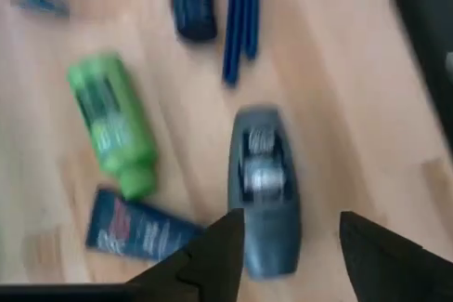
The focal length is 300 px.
If you reflected this image in a mirror held along its side edge, would the reflection show the dark grey bottle @ (263, 201) to the right or left of the green bottle @ (110, 121)?
Answer: left
Which half of the photo, right or left, would you crop off to get rid of the green bottle @ (110, 121)?
Answer: left
Suppose the dark grey bottle @ (263, 201) is dragged straight away from the dark blue tube. Which way does it move in the camera's view, left or right?
Answer: right
Which vertical edge of the frame is not the closest one to the dark blue tube, left or right?
Answer: right
